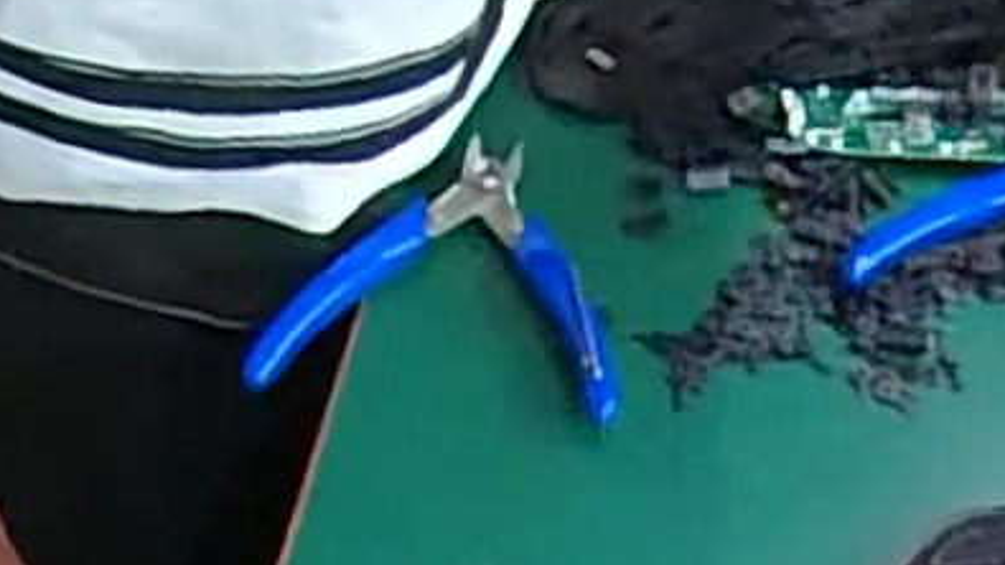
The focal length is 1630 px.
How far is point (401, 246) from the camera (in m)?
0.50
